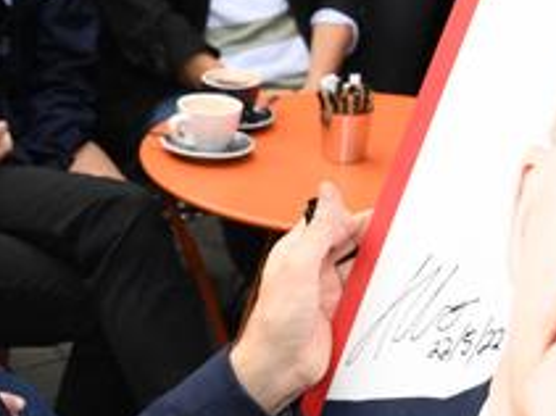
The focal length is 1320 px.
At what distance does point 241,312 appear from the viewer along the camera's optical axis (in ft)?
11.8

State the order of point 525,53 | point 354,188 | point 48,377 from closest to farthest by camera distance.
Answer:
point 525,53, point 354,188, point 48,377

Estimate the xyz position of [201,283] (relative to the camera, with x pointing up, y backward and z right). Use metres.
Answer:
(-0.19, -3.28, -0.19)

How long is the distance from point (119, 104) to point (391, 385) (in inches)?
101

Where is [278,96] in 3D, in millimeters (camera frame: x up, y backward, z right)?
(274, -3277, -3)

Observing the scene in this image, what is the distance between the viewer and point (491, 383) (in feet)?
3.84

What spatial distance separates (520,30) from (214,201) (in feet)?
4.90

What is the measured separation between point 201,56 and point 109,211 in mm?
748

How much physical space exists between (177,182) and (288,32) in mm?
1123

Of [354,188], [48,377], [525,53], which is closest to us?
[525,53]

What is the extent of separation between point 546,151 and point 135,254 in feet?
6.17

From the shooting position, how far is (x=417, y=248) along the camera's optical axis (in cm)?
128

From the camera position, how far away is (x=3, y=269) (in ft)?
9.35

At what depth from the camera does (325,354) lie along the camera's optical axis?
1367 mm

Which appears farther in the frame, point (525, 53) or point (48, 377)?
point (48, 377)

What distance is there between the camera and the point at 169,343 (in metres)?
2.95

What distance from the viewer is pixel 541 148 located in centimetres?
116

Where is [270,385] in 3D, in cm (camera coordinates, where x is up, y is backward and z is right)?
(-18, -137, -1)

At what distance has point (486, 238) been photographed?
1.20 m

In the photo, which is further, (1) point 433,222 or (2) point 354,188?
(2) point 354,188

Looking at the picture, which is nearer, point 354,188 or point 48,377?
point 354,188

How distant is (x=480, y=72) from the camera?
1.27 m

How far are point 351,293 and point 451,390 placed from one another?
0.19m
